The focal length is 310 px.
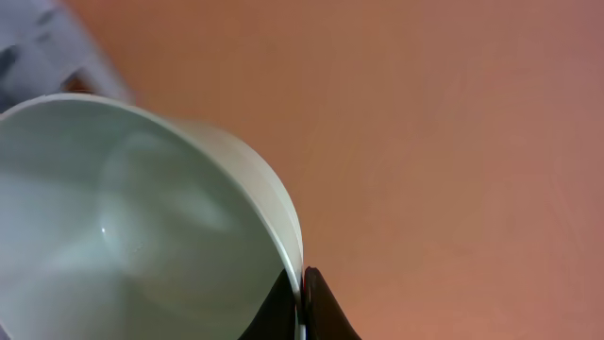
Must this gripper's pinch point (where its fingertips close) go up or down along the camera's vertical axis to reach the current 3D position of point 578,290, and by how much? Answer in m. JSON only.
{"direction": "down", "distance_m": 0.071}

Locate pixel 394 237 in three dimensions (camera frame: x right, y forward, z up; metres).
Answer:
(0.084, 0.270, -0.060)

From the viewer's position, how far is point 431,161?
25.6 cm

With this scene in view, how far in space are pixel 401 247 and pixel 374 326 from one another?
0.081 metres

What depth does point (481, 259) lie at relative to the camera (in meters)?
0.269

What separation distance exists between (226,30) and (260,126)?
81 mm

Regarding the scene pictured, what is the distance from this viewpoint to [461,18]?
0.241 metres

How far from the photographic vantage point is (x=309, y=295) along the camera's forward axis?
0.074 metres

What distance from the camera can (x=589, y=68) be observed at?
0.792ft

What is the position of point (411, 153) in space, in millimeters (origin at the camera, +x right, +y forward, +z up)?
(94, 255, 13)

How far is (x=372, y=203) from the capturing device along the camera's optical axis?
266 millimetres

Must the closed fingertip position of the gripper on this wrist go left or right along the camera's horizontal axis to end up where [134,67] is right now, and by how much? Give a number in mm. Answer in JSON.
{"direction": "left", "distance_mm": 141}

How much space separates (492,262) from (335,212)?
0.146 m

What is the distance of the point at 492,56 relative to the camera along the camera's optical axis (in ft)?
0.800

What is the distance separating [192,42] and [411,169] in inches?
8.30

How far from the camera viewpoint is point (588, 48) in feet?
0.786

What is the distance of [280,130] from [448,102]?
14.0 cm

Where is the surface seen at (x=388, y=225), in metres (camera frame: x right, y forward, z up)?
(0.078, 0.268, -0.049)

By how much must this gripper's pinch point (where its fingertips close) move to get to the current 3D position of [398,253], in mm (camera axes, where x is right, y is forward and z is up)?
(89, 177, -40)

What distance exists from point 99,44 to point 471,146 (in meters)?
0.325

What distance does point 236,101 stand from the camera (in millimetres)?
261

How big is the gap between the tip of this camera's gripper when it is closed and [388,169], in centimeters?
18.4
